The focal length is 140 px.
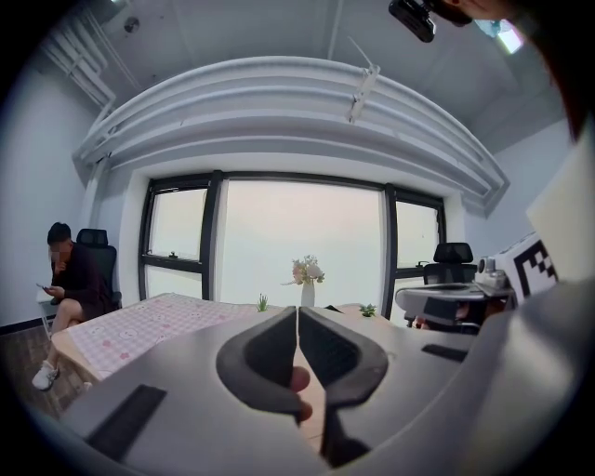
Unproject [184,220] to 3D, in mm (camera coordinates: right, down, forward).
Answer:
(-1140, -171, 1190)

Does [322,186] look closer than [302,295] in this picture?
No

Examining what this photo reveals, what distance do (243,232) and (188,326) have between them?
2.897 ft

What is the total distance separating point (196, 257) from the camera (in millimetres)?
1184

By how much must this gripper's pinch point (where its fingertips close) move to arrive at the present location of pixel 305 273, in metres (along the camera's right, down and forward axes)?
(0.031, 0.129, 0.584)

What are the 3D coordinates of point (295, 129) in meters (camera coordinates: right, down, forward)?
(-0.020, -0.853, 0.948)

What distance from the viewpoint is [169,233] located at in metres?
1.177

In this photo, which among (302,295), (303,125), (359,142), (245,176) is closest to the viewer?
(302,295)

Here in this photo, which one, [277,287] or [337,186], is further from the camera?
[337,186]

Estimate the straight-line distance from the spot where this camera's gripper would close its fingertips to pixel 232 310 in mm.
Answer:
779

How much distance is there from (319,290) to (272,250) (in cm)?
55.2

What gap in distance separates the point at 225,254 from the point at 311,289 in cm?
89.1

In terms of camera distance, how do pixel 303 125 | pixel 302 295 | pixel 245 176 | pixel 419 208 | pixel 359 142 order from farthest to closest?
1. pixel 419 208
2. pixel 245 176
3. pixel 359 142
4. pixel 303 125
5. pixel 302 295

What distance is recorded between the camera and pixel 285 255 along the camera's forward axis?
4.032 ft

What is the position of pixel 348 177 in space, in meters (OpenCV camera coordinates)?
(0.484, -0.583, 1.246)

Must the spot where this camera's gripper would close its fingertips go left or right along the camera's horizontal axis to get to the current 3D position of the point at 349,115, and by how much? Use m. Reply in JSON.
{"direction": "right", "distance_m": 0.344}

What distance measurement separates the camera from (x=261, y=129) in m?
0.932

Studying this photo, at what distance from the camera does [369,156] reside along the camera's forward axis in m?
0.987

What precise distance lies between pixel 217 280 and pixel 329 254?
106.3 cm

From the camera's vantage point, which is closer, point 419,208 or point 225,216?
point 225,216

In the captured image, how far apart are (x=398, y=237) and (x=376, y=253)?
31.4cm

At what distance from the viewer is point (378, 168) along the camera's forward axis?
1019mm

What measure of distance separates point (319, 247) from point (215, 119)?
137.3 centimetres

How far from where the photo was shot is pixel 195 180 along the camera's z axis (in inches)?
46.14

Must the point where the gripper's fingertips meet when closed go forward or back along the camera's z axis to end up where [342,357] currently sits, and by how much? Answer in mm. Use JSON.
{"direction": "back", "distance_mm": 50}

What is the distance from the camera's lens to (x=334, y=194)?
1.296 m

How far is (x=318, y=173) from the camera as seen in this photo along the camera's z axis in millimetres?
1223
